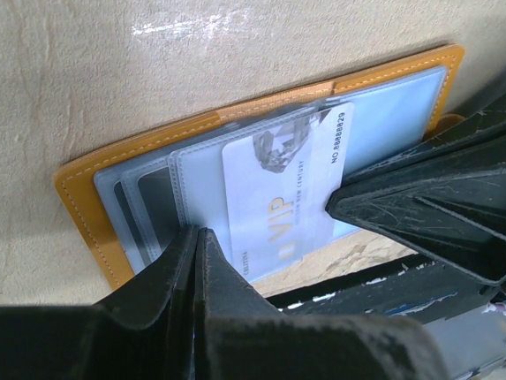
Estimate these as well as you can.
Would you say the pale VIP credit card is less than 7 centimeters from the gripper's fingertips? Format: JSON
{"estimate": true}

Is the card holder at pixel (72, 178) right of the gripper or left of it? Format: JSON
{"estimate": "left"}

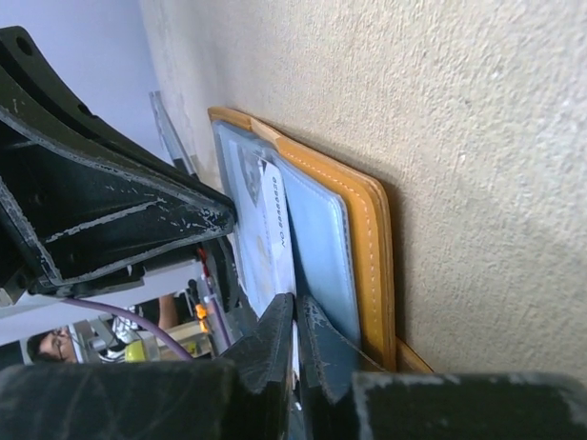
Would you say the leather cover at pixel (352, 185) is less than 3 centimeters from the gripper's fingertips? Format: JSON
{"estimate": false}

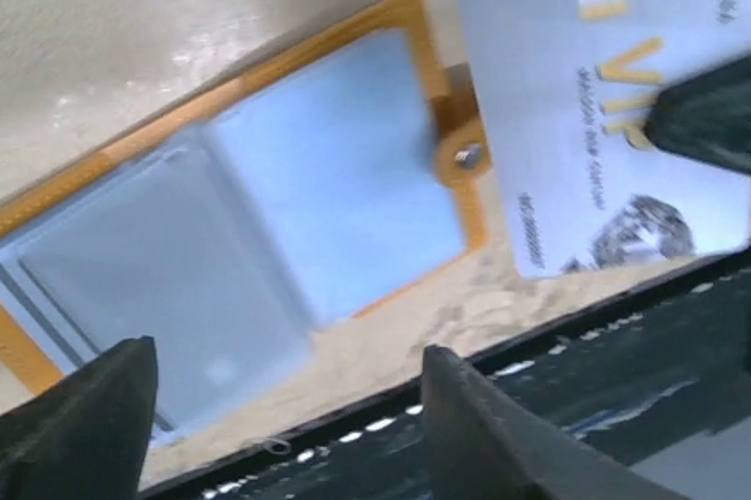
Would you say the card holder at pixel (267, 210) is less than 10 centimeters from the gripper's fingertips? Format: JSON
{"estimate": true}

